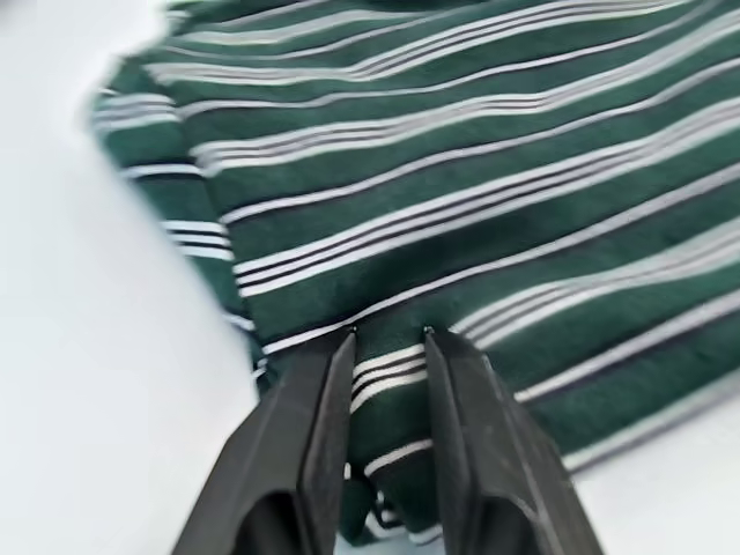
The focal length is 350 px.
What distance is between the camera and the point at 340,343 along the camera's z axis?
8.3 cm

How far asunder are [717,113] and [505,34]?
77 millimetres

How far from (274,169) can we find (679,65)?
14.7 cm

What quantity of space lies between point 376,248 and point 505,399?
0.055 meters

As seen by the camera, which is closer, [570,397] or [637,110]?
[570,397]

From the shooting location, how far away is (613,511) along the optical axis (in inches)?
3.31

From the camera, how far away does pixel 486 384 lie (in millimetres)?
69

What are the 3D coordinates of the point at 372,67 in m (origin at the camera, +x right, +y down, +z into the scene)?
(-0.002, -0.086, 0.130)

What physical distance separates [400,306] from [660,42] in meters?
0.142

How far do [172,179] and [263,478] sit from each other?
9.9 cm

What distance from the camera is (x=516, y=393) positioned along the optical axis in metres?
0.092

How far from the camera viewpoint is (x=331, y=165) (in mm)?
111

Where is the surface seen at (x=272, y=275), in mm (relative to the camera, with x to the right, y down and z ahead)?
(-30, -7, 99)

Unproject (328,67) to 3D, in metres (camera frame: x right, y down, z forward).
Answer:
(-0.018, -0.087, 0.130)

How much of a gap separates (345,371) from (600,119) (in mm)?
119

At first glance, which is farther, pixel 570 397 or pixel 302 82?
pixel 302 82

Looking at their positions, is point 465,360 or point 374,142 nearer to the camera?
point 465,360

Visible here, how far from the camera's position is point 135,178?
0.378 ft

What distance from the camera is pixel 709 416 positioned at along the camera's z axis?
87mm

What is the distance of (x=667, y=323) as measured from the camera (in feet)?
0.302

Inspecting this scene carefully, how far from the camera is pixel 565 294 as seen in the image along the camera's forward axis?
0.317 ft
